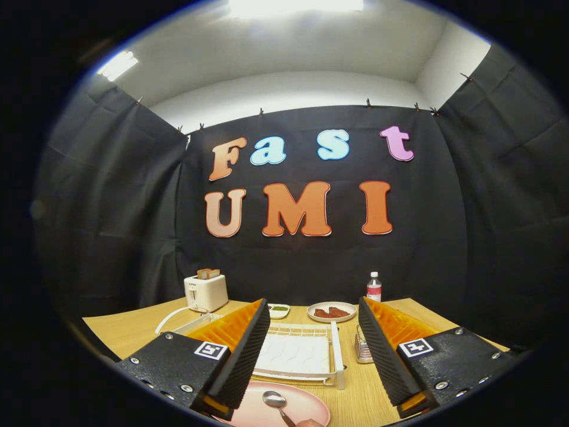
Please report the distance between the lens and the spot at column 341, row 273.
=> It's 80.0 cm away.
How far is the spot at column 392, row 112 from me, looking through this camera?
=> Approximately 91.5 cm.
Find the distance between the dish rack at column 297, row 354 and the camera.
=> 32.8 cm or so.
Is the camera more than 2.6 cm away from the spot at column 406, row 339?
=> yes
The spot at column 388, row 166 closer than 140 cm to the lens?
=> yes
